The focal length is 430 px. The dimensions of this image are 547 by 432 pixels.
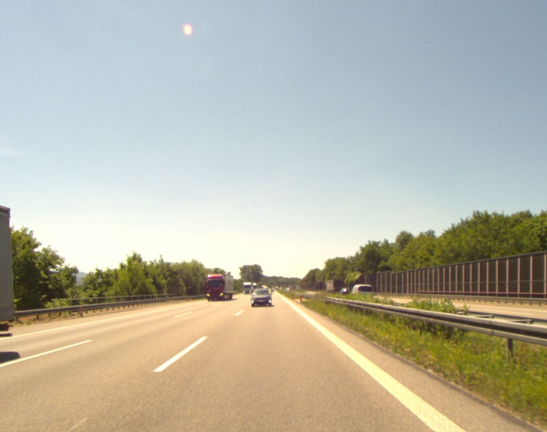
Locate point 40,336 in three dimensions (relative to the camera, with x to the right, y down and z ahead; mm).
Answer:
(-9217, 4772, 16070)

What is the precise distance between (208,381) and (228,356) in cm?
295

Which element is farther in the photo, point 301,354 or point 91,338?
point 91,338

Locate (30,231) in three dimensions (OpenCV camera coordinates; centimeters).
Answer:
(-1923, 144, 3380)

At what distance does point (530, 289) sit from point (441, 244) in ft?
81.7

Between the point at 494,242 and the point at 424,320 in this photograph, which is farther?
the point at 494,242

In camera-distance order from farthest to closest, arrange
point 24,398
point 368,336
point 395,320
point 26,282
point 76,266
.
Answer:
point 76,266 → point 26,282 → point 395,320 → point 368,336 → point 24,398

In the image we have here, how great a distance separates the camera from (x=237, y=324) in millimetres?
19016

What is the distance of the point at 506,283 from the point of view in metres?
43.3

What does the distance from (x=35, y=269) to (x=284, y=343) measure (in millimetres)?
24550

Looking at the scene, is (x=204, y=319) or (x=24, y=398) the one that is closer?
(x=24, y=398)

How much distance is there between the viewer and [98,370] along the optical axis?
8.67m

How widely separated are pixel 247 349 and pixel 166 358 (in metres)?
2.24

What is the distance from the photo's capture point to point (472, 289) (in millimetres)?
50716

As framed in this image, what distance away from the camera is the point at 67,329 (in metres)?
19.0

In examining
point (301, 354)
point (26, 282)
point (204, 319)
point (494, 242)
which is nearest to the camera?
point (301, 354)

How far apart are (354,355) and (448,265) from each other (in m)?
53.3

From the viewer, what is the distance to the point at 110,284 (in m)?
57.2

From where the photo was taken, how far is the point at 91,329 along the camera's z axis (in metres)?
18.5

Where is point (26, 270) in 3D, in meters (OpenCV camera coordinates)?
(-17.83, 4.00, 30.24)

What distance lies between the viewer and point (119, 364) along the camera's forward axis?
9.32 meters

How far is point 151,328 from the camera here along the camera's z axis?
18073 millimetres

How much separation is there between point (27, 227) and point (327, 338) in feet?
99.0
